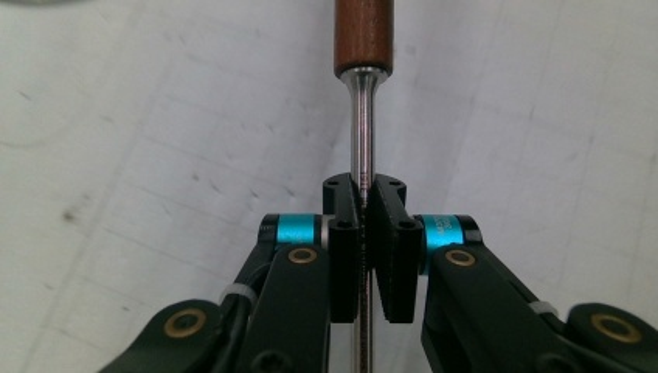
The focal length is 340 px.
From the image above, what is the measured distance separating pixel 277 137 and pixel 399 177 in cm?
5.2

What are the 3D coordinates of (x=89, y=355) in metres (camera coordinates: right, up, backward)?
(-0.088, -0.062, -0.122)

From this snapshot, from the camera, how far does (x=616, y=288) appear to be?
0.400 ft

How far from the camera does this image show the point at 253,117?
13.8 cm

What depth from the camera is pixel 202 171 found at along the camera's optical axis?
0.442 ft

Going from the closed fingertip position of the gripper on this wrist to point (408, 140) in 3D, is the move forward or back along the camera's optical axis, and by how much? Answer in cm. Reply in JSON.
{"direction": "forward", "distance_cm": 2.1}

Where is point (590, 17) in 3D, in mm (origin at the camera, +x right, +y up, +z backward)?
(112, 72, -143)

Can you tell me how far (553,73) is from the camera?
139mm

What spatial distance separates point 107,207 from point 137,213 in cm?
1.3

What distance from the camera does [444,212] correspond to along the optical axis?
0.423 ft

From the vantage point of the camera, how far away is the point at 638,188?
129 mm

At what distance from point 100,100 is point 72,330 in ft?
0.301

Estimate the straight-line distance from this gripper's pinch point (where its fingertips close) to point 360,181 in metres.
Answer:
0.017

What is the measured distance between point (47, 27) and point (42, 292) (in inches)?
4.53

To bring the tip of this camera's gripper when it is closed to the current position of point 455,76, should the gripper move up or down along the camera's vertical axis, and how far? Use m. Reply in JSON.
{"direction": "up", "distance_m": 0.053}

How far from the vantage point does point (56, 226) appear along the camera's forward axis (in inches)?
5.20

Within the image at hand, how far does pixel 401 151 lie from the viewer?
134 mm

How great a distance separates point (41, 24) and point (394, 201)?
17.7 cm

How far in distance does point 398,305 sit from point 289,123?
0.280 ft

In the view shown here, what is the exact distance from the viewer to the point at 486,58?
0.141 m

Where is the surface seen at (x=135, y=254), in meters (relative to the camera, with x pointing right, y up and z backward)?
(-0.074, -0.026, -0.129)

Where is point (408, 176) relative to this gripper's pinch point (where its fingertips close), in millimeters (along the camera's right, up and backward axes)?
(22, 11, -18)
